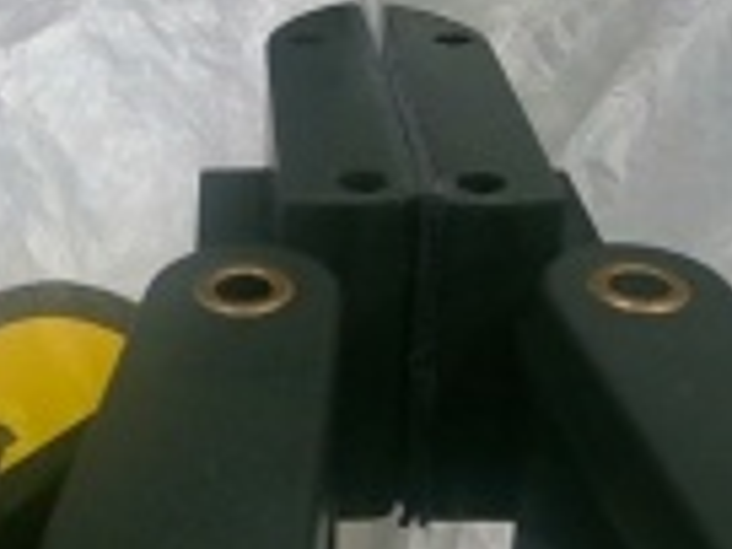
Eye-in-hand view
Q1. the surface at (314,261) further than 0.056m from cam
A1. yes

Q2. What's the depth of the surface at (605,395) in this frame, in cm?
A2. 7cm

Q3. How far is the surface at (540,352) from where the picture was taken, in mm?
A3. 77mm

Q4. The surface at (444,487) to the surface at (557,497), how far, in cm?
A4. 1cm

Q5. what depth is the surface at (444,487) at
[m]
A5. 0.09m

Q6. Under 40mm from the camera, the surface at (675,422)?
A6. no

